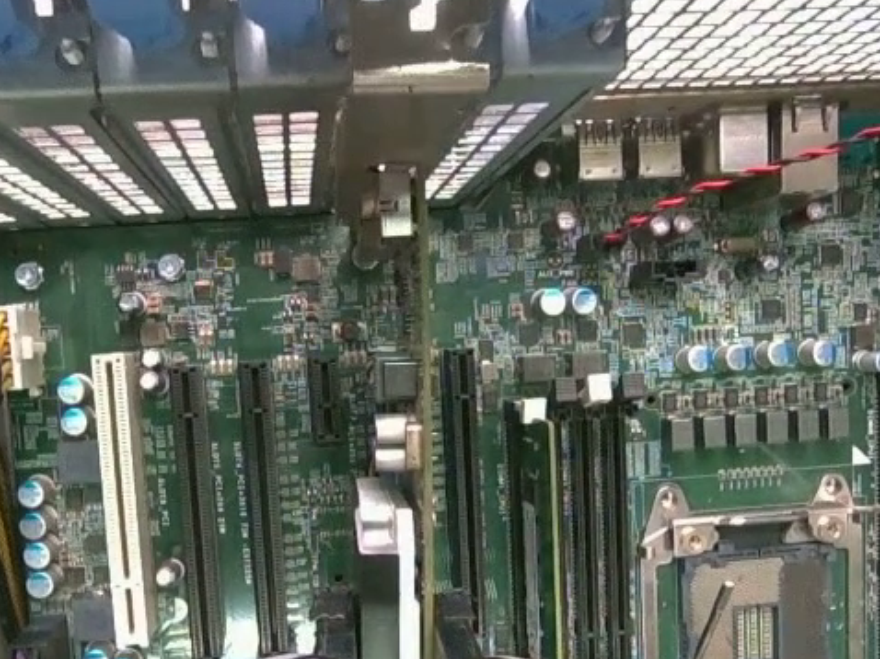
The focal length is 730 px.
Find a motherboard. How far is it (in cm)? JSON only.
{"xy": [650, 451], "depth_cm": 23.1}
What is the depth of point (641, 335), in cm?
22.9
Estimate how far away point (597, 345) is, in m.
0.23
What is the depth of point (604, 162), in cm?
21.0
